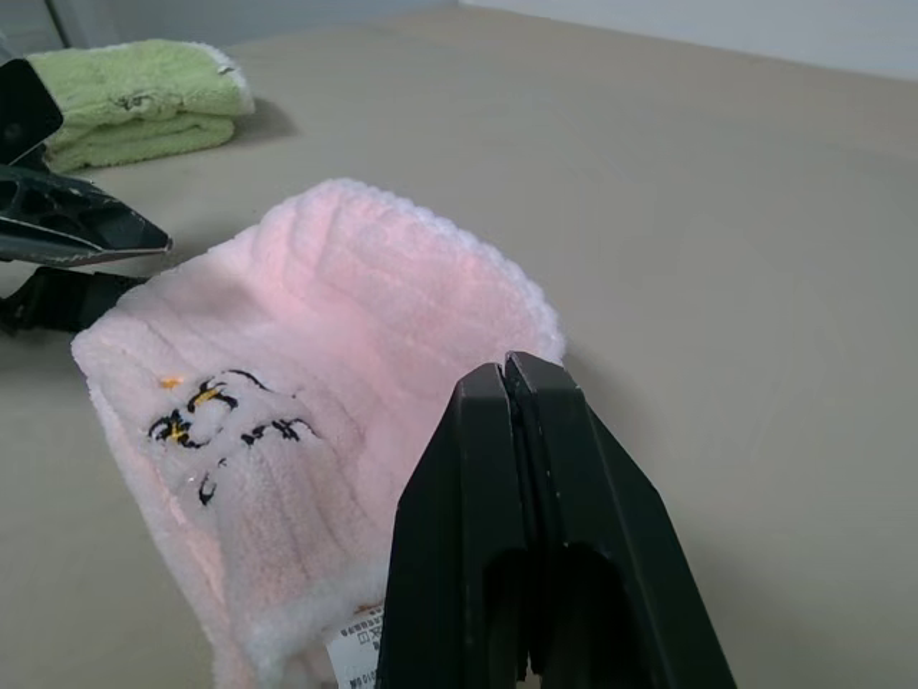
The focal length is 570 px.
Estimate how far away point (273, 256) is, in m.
0.21
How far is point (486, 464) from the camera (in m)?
0.07
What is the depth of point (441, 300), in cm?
17.2
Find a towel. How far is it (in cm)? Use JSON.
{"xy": [273, 381], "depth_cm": 16.3}
